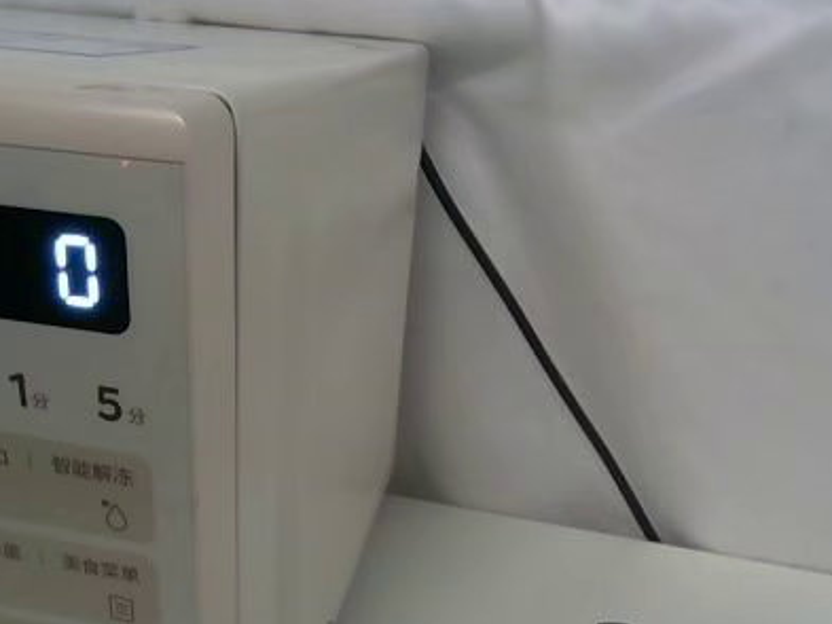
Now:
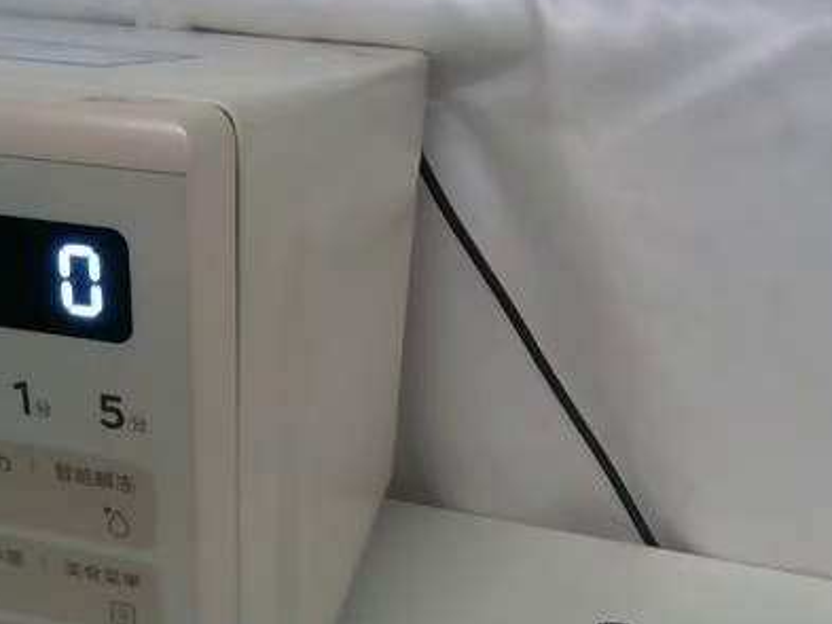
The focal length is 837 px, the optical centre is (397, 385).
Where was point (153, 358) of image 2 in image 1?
[151, 349]
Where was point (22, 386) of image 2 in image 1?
[18, 377]
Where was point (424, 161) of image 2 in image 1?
[425, 155]
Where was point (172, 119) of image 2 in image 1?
[170, 108]
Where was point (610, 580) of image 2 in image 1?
[611, 576]
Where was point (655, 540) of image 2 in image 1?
[656, 535]
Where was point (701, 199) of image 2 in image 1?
[703, 193]
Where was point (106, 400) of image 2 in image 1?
[104, 392]
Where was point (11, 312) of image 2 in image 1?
[7, 302]
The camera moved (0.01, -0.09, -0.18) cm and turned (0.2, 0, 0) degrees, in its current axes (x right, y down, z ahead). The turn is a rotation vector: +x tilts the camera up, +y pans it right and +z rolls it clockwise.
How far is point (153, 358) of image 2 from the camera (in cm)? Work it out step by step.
Match in image 1: (151, 349)
Lens distortion: small
Corrected for the turn = (151, 349) rotated by (-0.2, 0, 0) degrees = (151, 352)
Disparity in y = 352 - 358 = -6 px, too small to triangulate
Depth: about 16.9 cm
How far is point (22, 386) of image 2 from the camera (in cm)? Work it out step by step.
Match in image 1: (18, 377)
Lens distortion: small
Corrected for the turn = (18, 377) rotated by (-0.2, 0, 0) degrees = (18, 380)
Disparity in y = 380 - 386 = -6 px, too small to triangulate
Depth: about 17.8 cm
